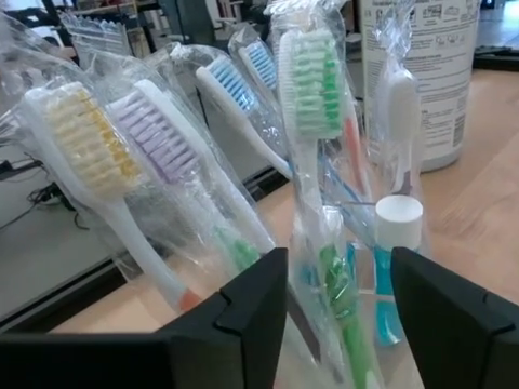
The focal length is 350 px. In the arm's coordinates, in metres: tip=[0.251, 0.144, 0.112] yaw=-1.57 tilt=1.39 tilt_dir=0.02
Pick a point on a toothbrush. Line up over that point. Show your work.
Toothbrush: at (88, 157)
Going straight down, the gripper lands: below the picture
Offset right in the picture: about -0.059 m
Offset up in the picture: about -0.007 m (as if seen from straight overhead; perspective puts the point's pixel above the landing spot)
Picture right, in the arm's axes = (cos(yaw), sin(yaw)) = (cos(-1.57), sin(-1.57)) = (0.001, -1.000)
Picture up, in the arm's axes = (-sin(yaw), cos(yaw)) = (1.000, 0.001)
Move = offset right * picture right + offset up * picture up = -0.059 * (0.001, -1.000) + (-0.007) * (1.000, 0.001) = (-0.007, 0.059) m
Goal = tip + move = (0.251, 0.144) + (-0.007, 0.059) = (0.244, 0.203) m
Distance to move = sqrt((-0.007)^2 + 0.059^2) = 0.059 m
Lined up already (within 0.02 m)? 0.059 >= 0.02, so no
